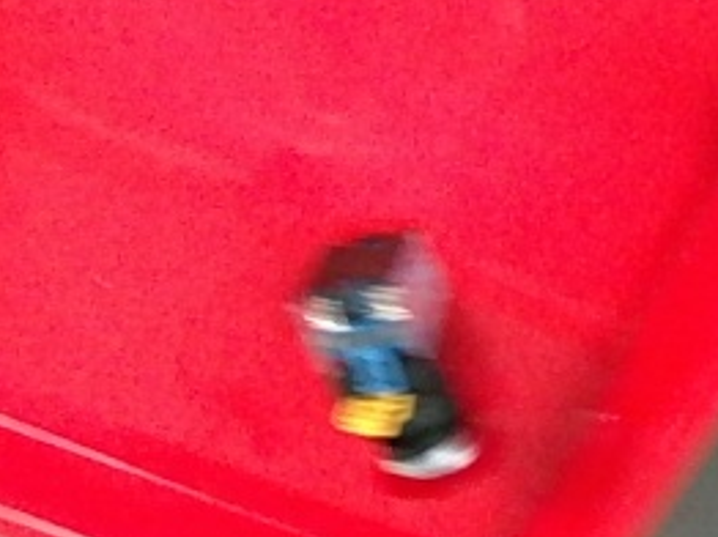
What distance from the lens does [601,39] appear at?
27.1cm

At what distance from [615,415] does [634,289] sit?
40mm

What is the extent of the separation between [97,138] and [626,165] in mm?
150

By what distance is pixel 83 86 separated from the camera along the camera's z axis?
312 millimetres

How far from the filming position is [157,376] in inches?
14.02

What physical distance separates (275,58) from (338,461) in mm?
137

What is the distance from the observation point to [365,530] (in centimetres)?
36.9

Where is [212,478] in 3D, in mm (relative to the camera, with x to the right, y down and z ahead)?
(-50, 73, 373)

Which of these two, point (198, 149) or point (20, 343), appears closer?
point (198, 149)

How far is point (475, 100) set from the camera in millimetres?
287

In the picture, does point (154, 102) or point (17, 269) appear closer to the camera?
point (154, 102)

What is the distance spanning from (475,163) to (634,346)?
0.072 m

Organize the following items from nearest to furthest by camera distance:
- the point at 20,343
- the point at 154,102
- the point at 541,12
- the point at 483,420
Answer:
the point at 541,12 < the point at 154,102 < the point at 483,420 < the point at 20,343

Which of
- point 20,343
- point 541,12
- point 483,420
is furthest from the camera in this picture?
point 20,343

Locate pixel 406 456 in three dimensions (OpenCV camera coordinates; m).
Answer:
(0.014, 0.055, 0.306)

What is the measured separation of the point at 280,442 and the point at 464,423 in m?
0.069

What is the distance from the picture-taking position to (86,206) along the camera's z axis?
0.331 m

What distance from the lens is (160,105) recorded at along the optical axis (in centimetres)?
30.9

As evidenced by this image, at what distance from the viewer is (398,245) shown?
305mm

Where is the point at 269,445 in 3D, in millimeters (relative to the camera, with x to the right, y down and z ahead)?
(-29, 60, 360)

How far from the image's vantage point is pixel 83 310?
1.149 feet
